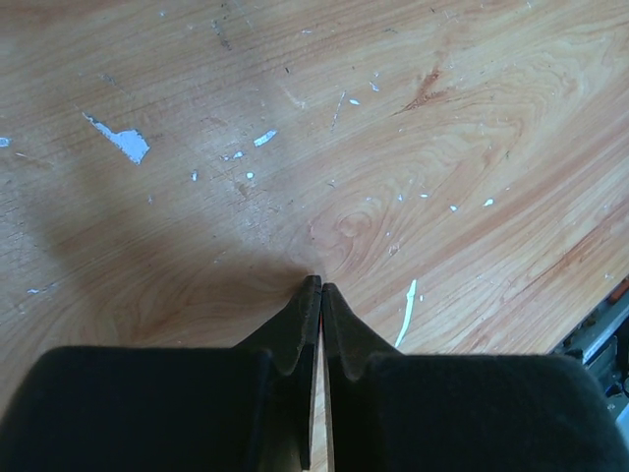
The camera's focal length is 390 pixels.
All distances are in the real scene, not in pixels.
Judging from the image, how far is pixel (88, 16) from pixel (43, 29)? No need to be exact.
Going straight from pixel (88, 16) to pixel (43, 29) covers 1 centimetre.

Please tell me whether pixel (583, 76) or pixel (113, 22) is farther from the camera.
Between pixel (113, 22) and pixel (583, 76), the one that lies farther from the camera is pixel (583, 76).

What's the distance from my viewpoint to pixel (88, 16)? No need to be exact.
The image puts pixel (88, 16) at a depth of 10 centimetres.

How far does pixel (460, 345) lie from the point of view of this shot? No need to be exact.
Seen from the camera, pixel (460, 345) lies at a depth of 21 centimetres.

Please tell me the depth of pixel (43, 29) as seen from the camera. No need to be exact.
Pixel (43, 29) has a depth from the camera of 9 centimetres.

